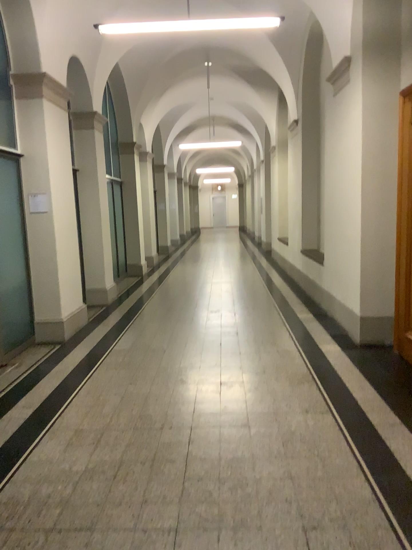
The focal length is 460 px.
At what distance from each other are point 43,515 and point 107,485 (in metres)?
0.36

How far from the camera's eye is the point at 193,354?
4.67 m

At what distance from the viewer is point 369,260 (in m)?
4.78

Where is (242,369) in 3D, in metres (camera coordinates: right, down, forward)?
(0.35, 0.93, 4.24)

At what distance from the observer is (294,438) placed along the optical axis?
297cm

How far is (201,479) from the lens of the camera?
255cm

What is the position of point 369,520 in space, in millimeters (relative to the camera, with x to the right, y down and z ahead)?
(783, 1197, 2176)

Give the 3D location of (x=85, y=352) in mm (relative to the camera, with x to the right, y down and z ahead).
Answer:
(-1273, 889, 4863)

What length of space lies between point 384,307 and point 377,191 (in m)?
1.22

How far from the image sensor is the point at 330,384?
12.6 feet

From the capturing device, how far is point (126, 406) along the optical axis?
3541 millimetres

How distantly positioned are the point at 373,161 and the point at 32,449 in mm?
3990

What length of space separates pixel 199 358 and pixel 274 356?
750 mm

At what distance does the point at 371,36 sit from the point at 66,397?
439 centimetres

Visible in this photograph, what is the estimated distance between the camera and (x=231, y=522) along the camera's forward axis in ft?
7.19

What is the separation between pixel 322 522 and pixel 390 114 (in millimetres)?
3869

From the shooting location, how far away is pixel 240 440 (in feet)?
9.70

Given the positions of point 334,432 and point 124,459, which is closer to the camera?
point 124,459

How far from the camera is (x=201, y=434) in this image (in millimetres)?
3059
